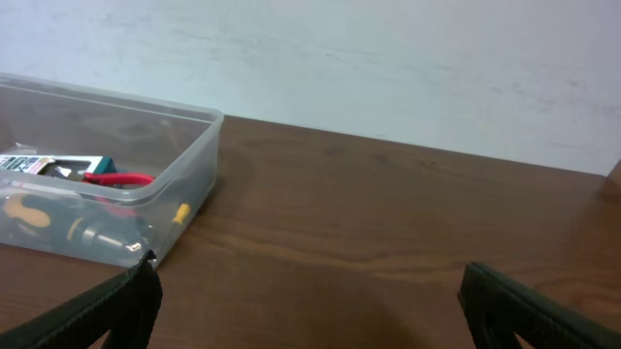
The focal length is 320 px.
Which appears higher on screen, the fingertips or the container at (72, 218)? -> The container at (72, 218).
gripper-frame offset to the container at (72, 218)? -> Left by 191 millimetres / down by 67 millimetres / forward by 141 millimetres.
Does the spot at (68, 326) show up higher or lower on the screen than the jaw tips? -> Lower.
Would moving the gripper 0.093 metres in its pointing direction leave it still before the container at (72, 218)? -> Yes.
